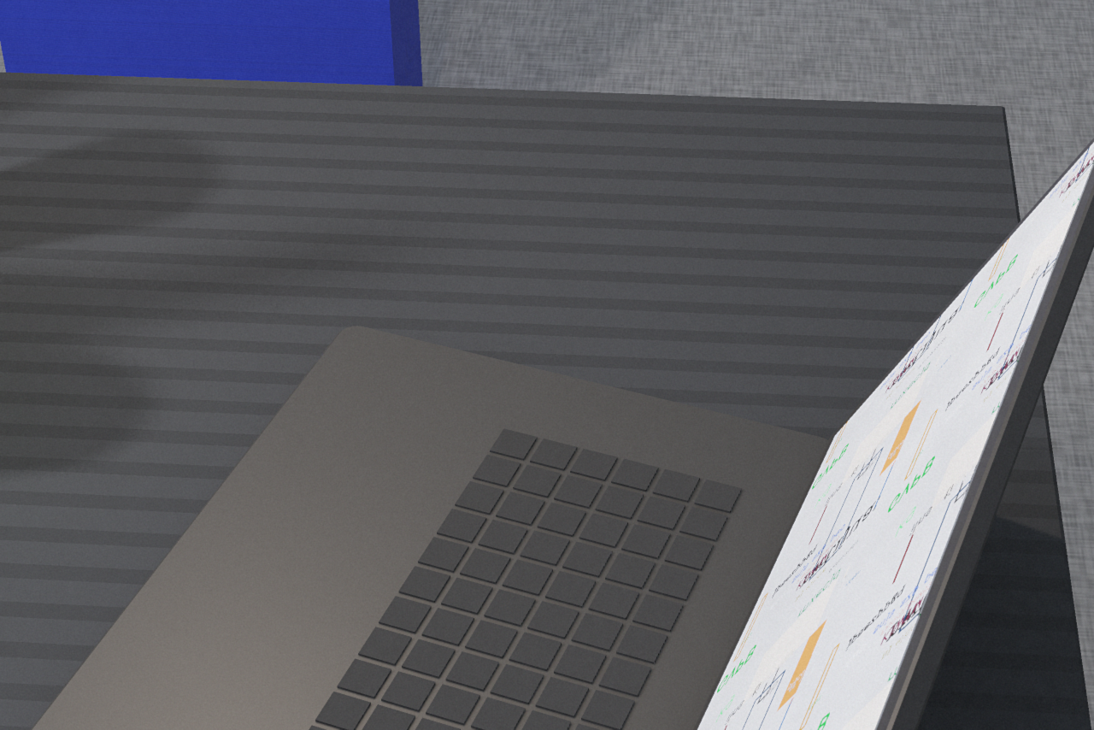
(1) Which is further into the scene, the surface at (1072, 103) or the surface at (429, 419)?
Solution: The surface at (1072, 103).
(2) What's the range from the camera to the surface at (381, 65)?
Solution: About 2487 mm.
(3) Is the surface at (477, 430) in excess of 2000 mm from the lens?
Solution: Nope.
(4) Depth to the surface at (144, 585), please.
Solution: About 926 mm.
